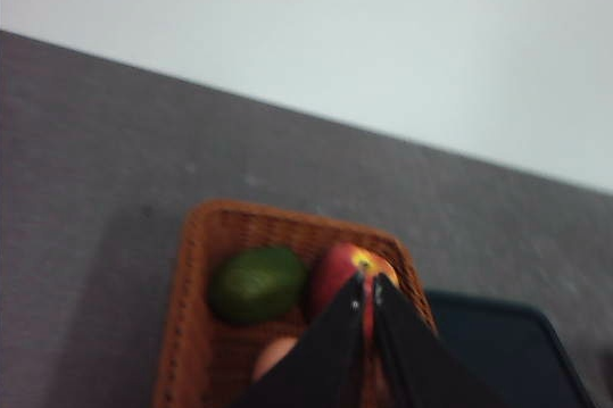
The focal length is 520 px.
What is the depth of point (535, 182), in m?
0.896
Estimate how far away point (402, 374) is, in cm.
8.2
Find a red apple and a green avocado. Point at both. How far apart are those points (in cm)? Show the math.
Red apple: pixel (347, 258), depth ≈ 40.9 cm
Green avocado: pixel (256, 286), depth ≈ 37.7 cm
Offset in the image plane ≈ 6.6 cm
Depth offset = 40.9 − 37.7 = 3.2 cm
Straight-line distance = √(offset in the image plane² + depth offset²) = √(6.6² + 3.2²) = 7.3 cm
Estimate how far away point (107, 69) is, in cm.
65.7
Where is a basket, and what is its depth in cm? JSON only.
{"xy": [207, 355], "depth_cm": 36.3}
